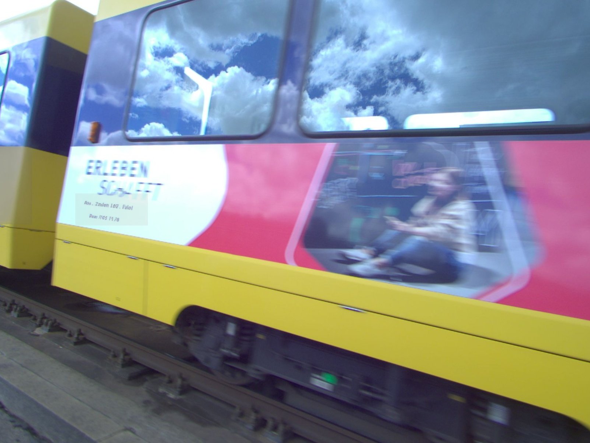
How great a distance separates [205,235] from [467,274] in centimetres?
161

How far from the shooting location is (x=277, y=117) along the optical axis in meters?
2.55

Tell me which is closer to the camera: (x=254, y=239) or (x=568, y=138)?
(x=568, y=138)

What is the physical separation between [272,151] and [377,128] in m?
0.66

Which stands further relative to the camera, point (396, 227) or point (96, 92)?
point (96, 92)

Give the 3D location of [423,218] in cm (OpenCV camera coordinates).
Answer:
(64, -1, 186)

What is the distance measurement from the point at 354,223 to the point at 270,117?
102cm

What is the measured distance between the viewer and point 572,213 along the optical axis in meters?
1.59

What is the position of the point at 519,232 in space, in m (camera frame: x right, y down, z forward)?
(1.00, 0.05, 1.67)

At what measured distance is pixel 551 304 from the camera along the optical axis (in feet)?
5.18

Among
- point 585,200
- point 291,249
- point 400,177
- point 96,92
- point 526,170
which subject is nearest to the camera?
point 585,200

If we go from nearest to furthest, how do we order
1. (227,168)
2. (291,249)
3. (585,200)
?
(585,200), (291,249), (227,168)

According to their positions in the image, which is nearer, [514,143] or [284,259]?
[514,143]

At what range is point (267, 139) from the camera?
90.2 inches

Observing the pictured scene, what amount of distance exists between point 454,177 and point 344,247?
63 cm

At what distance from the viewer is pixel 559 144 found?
161 centimetres

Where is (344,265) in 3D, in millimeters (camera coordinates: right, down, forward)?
(267, 230, 1984)

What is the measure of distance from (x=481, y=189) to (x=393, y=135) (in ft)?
1.62

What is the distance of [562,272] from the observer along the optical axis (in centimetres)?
158

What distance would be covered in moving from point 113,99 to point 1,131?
189 centimetres

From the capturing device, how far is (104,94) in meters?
3.23

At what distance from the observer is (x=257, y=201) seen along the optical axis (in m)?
2.33

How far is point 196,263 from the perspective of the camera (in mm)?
2456
